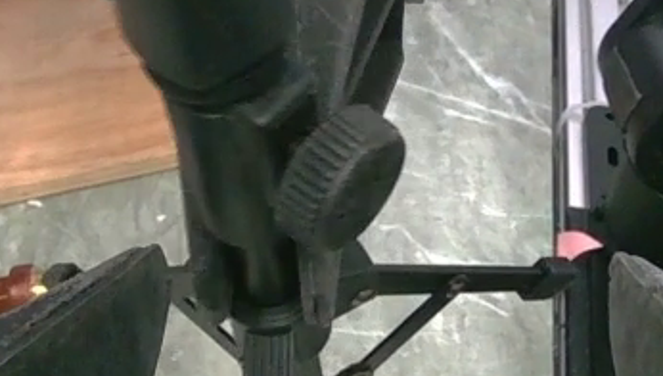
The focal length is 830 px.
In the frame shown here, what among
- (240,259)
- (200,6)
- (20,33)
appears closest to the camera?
(200,6)

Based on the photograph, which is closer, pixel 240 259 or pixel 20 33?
pixel 240 259

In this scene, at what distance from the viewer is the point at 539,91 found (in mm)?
529

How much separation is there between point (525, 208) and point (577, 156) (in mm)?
51

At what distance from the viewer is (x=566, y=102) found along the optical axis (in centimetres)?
51.9

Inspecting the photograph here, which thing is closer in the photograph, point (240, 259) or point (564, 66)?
point (240, 259)

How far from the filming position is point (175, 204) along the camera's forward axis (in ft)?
1.51

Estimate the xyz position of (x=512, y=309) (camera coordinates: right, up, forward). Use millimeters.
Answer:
(93, -62, 417)

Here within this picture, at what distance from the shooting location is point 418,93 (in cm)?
52.4

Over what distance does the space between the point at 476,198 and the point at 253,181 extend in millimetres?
352

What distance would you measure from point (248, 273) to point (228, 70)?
0.177 ft

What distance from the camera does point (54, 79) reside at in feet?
1.66

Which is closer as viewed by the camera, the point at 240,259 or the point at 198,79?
the point at 198,79

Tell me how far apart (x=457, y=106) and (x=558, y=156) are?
0.07 meters

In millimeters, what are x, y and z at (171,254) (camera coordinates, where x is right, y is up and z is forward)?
(-81, -34, 438)

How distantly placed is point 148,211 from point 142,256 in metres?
0.32

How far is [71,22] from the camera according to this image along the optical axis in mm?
542

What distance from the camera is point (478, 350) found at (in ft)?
1.31

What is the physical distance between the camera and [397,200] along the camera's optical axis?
464 millimetres

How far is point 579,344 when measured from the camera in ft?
1.31

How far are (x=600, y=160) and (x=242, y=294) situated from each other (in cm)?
36.1

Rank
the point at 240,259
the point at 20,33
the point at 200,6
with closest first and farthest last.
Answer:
1. the point at 200,6
2. the point at 240,259
3. the point at 20,33

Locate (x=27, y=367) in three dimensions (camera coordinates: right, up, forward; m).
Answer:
(-0.035, -0.021, 0.100)
